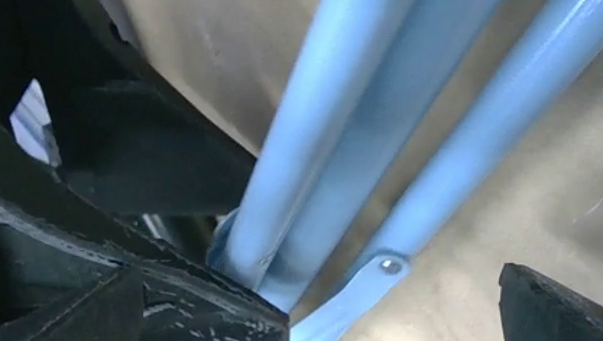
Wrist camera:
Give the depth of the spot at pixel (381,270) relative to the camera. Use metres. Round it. 0.17m
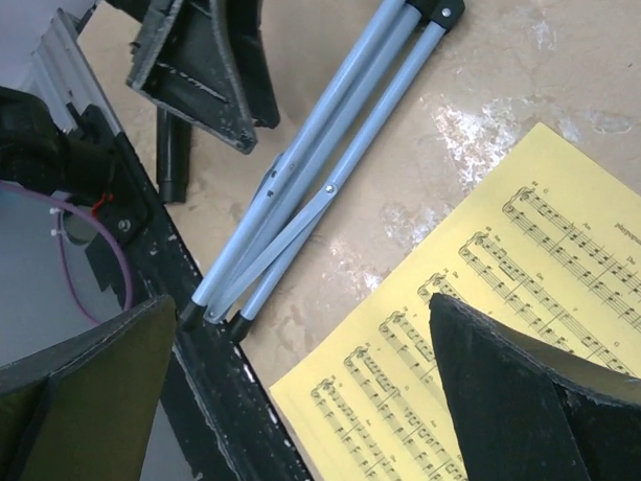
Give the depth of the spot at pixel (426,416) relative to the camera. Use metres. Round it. 0.33m
